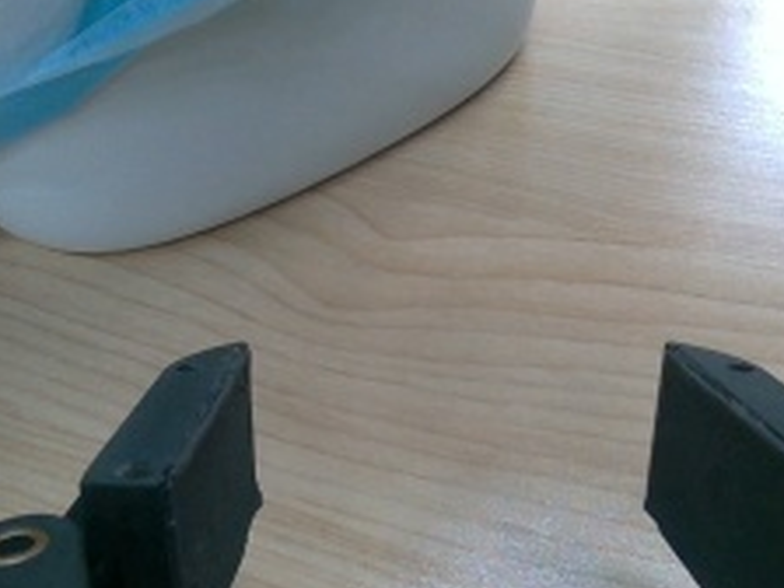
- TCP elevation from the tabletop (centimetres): 3.0
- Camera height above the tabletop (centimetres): 12.0
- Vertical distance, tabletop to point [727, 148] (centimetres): 0.0
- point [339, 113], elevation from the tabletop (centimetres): 2.1
